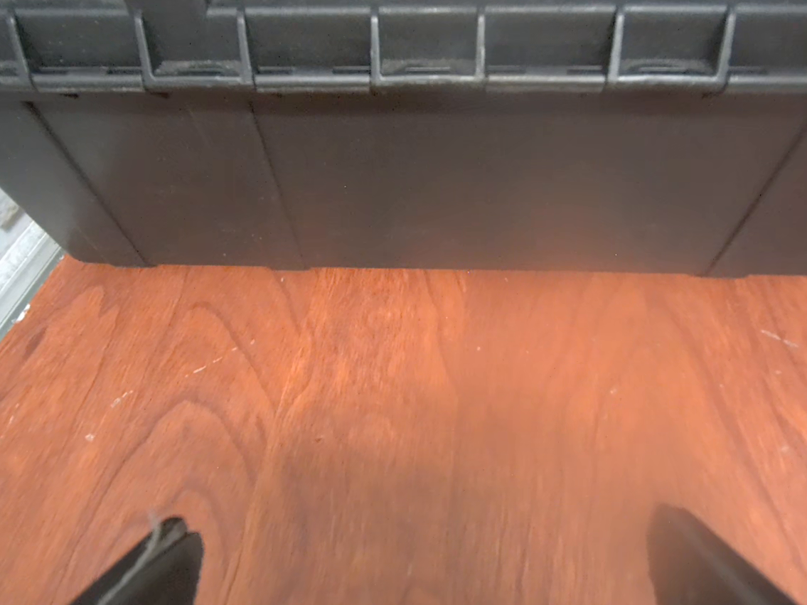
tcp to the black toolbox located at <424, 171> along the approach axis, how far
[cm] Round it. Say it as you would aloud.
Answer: nine centimetres
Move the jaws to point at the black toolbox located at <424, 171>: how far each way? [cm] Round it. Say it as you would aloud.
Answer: zero centimetres to the left, then four centimetres up
